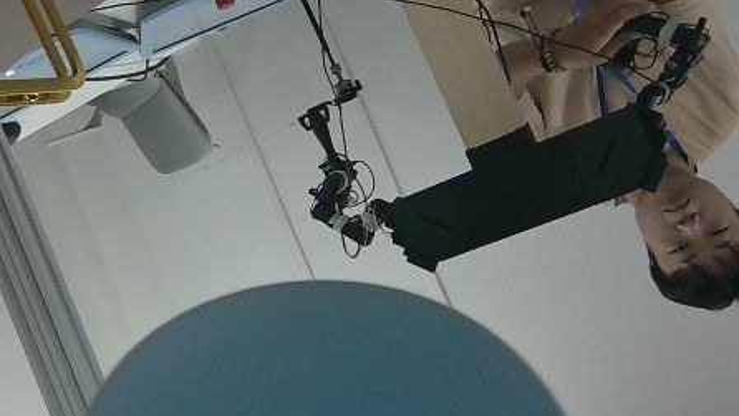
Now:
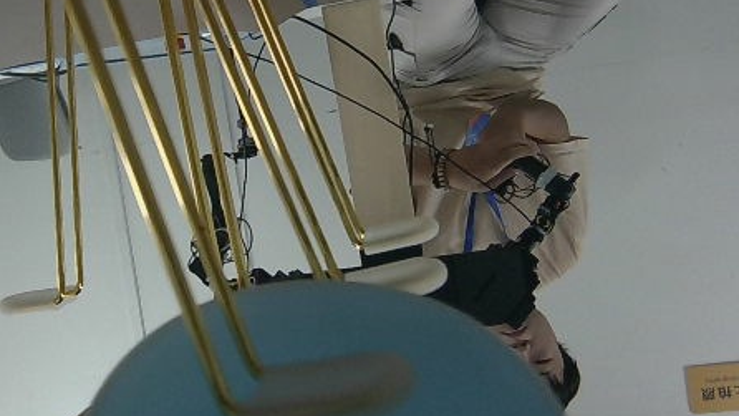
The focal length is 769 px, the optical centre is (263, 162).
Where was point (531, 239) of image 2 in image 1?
[650, 95]
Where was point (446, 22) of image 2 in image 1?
out of view
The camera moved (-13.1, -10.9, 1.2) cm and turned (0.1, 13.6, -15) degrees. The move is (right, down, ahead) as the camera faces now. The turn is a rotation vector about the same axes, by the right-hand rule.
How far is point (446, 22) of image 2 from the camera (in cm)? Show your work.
Same point in image 1: out of view, so can't triangulate
Estimated depth: about 141.4 cm
